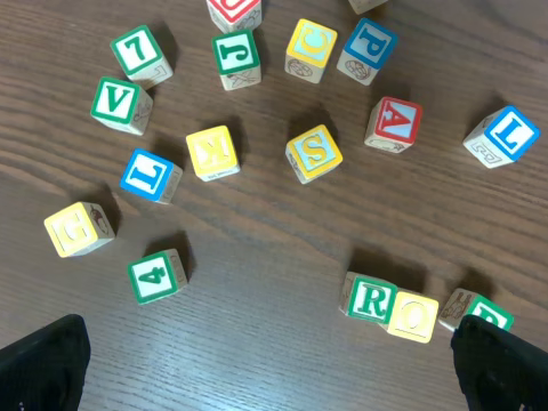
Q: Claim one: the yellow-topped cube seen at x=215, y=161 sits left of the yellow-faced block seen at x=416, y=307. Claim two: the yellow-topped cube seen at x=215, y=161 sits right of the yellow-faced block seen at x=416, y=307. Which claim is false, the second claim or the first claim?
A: The second claim
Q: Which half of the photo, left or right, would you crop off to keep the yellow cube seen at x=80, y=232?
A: Right
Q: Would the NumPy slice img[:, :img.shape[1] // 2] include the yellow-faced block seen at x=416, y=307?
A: No
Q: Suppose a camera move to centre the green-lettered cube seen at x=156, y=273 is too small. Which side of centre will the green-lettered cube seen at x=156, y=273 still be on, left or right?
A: Left
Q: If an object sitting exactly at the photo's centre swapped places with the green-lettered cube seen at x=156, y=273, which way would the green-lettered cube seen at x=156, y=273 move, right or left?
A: Right
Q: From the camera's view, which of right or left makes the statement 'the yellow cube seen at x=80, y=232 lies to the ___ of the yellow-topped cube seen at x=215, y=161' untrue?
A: Right
